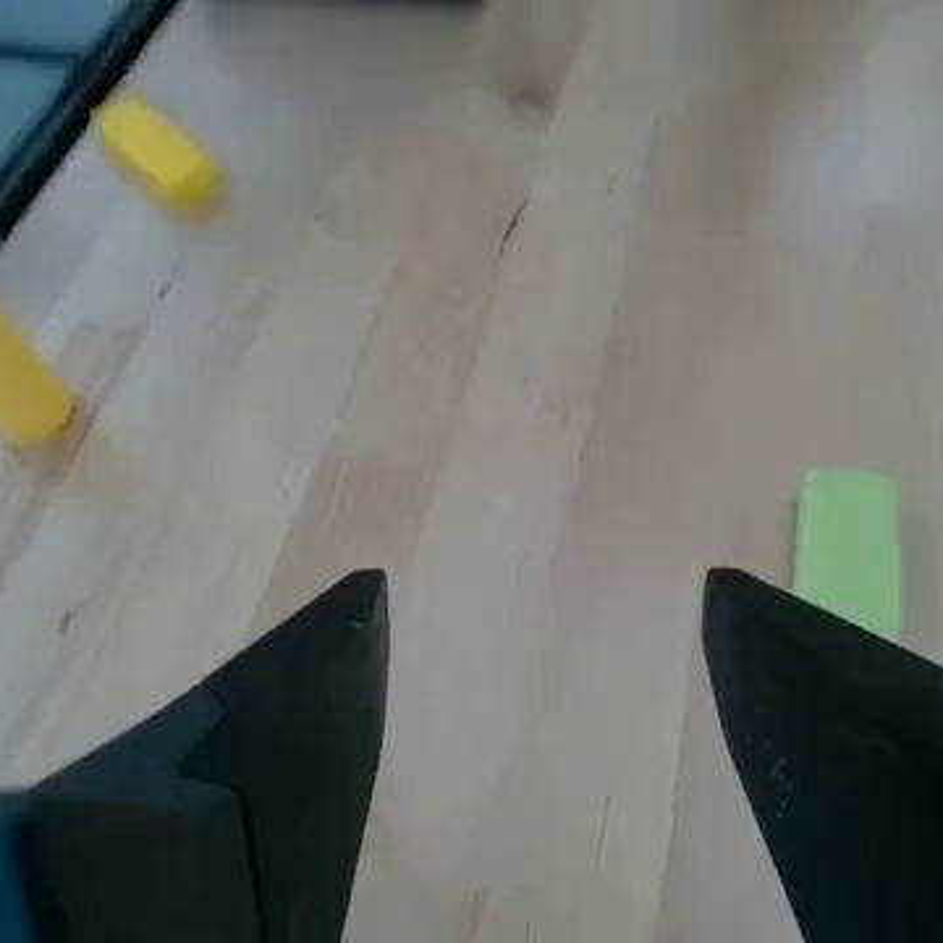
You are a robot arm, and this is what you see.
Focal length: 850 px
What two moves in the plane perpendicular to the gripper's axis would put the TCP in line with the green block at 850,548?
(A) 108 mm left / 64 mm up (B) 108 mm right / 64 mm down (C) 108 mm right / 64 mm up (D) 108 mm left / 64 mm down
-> (B) 108 mm right / 64 mm down
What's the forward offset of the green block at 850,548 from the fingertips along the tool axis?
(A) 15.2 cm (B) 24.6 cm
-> (A) 15.2 cm
